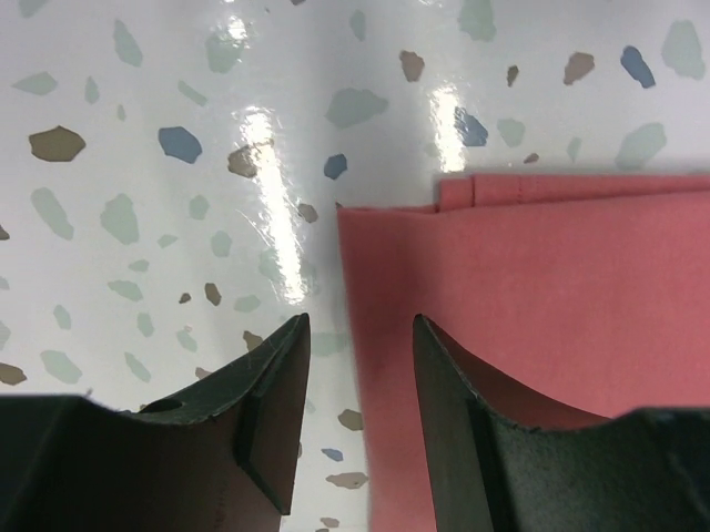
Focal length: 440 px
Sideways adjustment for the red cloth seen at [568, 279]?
2.9 inches to the right.
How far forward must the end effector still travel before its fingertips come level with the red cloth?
0.6 inches.
